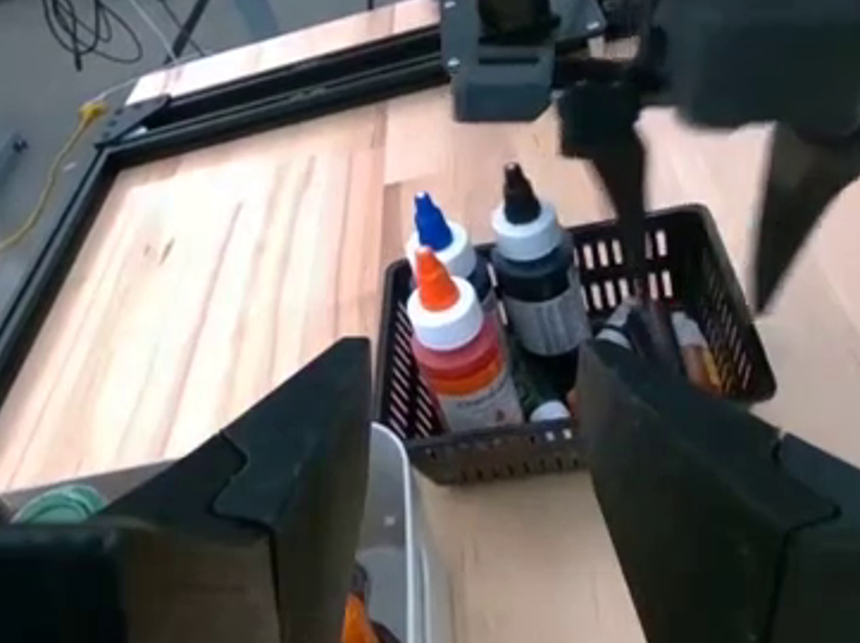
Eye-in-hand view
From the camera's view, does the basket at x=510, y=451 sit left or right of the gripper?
right
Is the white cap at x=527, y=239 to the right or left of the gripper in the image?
right
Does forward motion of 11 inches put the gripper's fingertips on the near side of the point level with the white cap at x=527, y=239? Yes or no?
no
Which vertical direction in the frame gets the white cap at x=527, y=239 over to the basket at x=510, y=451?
down
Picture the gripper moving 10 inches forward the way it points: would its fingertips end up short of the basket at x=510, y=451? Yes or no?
no
